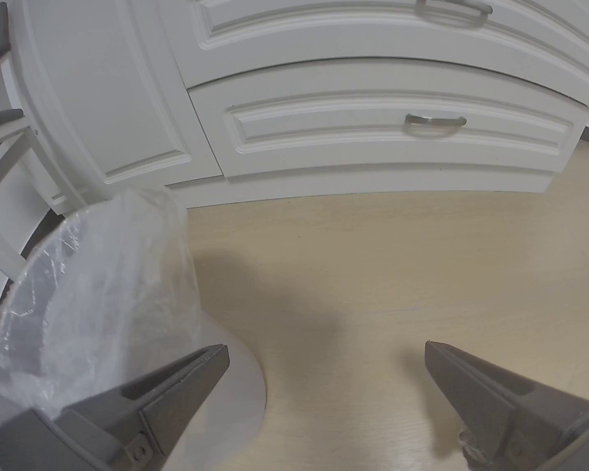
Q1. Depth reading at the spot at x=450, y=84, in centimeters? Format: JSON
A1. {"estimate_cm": 23.2}

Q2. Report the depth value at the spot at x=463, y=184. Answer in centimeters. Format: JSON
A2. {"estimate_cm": 37.6}

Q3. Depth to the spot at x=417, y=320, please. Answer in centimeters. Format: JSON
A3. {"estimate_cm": 25.6}

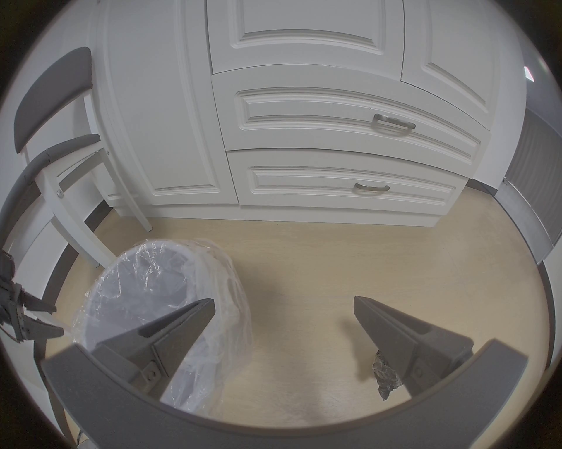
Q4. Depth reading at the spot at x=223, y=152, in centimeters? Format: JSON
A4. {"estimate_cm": 35.5}

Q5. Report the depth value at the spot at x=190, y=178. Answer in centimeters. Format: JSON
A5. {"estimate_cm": 41.7}

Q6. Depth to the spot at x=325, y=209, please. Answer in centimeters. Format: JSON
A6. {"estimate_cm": 47.8}

